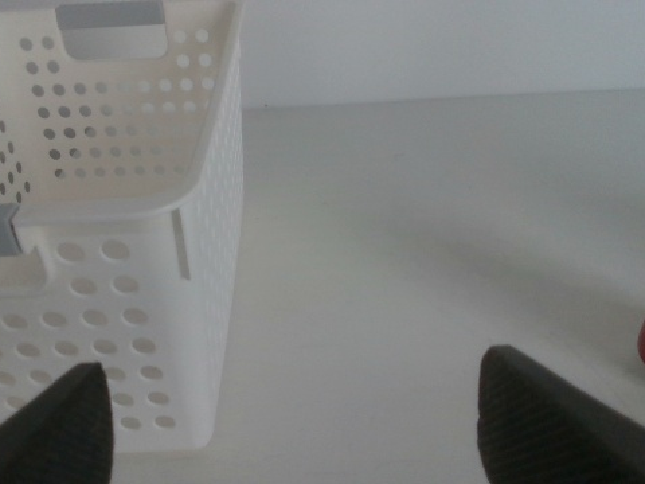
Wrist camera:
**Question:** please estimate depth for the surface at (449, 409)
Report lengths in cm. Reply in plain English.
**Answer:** Seen from the camera, the surface at (449, 409) lies at a depth of 30.3 cm.

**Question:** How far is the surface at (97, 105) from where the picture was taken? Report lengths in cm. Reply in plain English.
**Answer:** The camera sees the surface at (97, 105) at a depth of 44.1 cm.

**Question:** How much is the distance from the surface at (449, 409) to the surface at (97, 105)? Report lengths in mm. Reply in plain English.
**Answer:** The distance from the surface at (449, 409) to the surface at (97, 105) is 323 mm.

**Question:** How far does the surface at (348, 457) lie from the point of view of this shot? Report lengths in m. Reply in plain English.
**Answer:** The distance from the camera to the surface at (348, 457) is 0.281 m.

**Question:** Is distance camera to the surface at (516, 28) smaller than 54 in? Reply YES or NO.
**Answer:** YES.

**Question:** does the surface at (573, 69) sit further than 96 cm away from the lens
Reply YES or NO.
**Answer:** NO.

